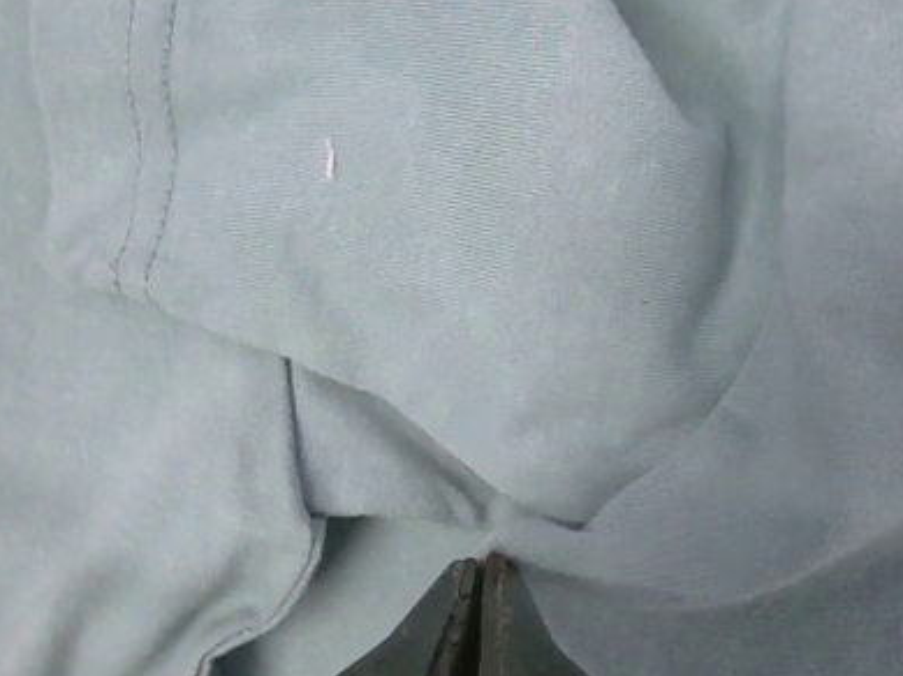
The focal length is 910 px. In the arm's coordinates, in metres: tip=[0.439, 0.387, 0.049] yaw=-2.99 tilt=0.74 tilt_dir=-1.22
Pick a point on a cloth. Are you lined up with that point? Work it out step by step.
Cloth: pixel (281, 267)
Where the gripper would land if lowered vertically: (502, 559)
Gap right in the picture ~ -0.037 m
Gap up in the picture ~ 0.051 m
Picture right, in the arm's axes = (cos(yaw), sin(yaw)) = (cos(-2.99), sin(-2.99)) = (-0.989, -0.151)
Picture up, in the arm's axes = (-sin(yaw), cos(yaw)) = (0.151, -0.989)
Move = gap right * picture right + gap up * picture up = -0.037 * (-0.989, -0.151) + 0.051 * (0.151, -0.989) = (0.044, -0.045) m
Goal = tip + move = (0.439, 0.387) + (0.044, -0.045) = (0.483, 0.342) m
Distance to move = sqrt(0.044**2 + (-0.045)**2) = 0.063 m
Lined up (within 0.02 m)? 0.063 >= 0.02, so no
